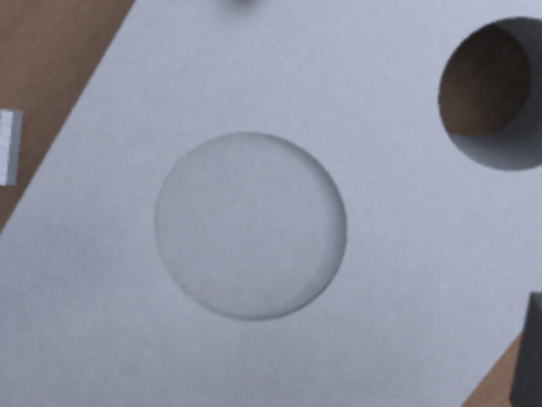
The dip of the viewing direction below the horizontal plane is 76°.
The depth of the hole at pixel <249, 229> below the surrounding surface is 0.4 centimeters.
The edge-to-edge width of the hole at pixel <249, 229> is 5.2 centimeters.
